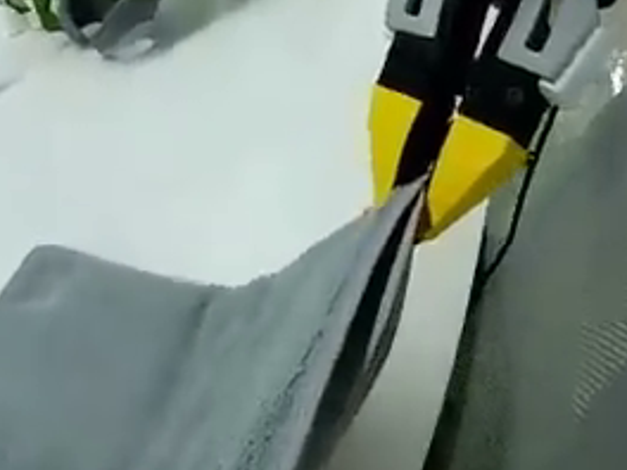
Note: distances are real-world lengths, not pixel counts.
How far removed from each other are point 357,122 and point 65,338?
33.3 centimetres

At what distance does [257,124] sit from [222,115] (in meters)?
0.043

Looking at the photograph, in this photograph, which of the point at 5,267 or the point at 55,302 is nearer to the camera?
the point at 55,302

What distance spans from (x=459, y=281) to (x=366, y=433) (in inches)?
5.33

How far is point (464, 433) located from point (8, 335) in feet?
1.013

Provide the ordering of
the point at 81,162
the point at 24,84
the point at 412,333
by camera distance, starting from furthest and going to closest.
the point at 24,84
the point at 81,162
the point at 412,333

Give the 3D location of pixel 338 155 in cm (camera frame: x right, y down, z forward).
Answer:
(2.3, -7.2, 45.0)

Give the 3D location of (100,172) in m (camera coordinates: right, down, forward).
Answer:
(-0.197, -0.063, 0.442)

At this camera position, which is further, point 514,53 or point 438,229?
point 438,229

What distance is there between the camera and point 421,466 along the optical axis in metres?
0.260

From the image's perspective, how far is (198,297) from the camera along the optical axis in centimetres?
32.7

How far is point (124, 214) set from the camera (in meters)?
0.400

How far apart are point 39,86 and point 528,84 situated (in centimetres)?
63.1

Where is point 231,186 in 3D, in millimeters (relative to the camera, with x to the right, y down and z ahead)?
(-69, -42, 422)

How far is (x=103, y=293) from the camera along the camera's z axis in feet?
1.066

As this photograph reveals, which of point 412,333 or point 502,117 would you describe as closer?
point 502,117

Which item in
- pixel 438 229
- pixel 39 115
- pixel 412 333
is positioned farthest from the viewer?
pixel 39 115

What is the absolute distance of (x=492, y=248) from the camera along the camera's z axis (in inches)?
14.70

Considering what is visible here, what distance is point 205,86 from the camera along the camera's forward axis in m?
0.546

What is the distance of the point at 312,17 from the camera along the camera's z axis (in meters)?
0.688

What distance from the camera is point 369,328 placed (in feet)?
0.446

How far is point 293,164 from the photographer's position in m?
0.441

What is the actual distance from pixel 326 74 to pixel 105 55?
0.315 meters
